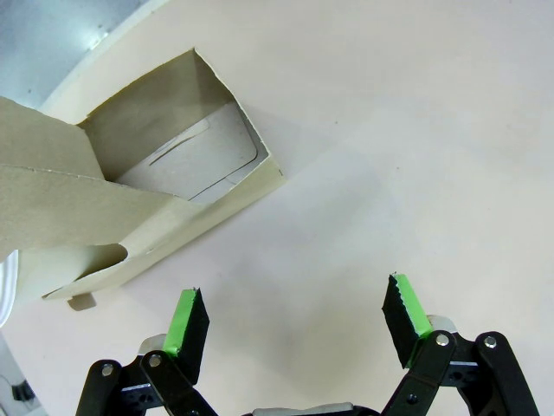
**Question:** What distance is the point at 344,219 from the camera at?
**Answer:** 240 mm

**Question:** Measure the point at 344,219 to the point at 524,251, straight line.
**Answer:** 172 mm

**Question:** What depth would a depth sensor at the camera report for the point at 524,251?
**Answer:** 217 mm

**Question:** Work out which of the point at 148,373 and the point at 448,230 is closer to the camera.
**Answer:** the point at 148,373

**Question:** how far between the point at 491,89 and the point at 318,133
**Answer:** 178 mm

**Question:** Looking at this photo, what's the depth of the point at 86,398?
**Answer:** 66 mm

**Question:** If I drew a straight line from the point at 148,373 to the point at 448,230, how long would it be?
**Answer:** 235 mm

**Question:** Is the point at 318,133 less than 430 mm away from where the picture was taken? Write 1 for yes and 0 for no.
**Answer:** 1

